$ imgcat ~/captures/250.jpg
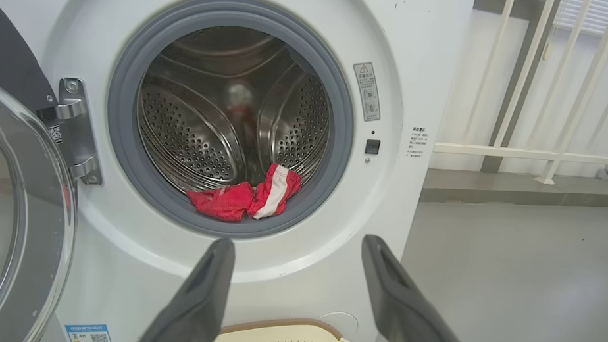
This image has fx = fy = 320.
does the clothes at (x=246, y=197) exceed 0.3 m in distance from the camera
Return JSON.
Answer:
{"estimate": true}
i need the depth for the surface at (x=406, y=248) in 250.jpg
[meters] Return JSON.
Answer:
{"estimate_m": 1.086}
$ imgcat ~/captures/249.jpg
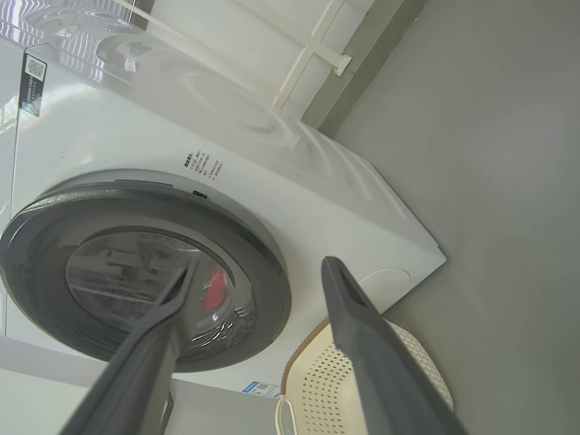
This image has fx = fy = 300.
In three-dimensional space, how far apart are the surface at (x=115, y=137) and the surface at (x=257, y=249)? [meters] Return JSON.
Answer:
{"estimate_m": 0.235}
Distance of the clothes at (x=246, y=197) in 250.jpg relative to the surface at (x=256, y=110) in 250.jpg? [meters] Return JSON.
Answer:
{"estimate_m": 0.320}
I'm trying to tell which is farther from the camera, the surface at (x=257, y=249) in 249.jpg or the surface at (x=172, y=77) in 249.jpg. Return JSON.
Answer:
{"estimate": "surface at (x=172, y=77) in 249.jpg"}
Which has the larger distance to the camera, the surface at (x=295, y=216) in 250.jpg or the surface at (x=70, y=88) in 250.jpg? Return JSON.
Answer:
{"estimate": "surface at (x=295, y=216) in 250.jpg"}
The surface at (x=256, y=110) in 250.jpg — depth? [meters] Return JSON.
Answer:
{"estimate_m": 0.803}
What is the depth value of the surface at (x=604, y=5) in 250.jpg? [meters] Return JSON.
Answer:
{"estimate_m": 1.445}
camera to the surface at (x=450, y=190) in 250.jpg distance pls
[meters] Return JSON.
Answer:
{"estimate_m": 1.484}
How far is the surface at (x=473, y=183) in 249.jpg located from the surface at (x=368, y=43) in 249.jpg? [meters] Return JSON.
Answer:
{"estimate_m": 0.751}
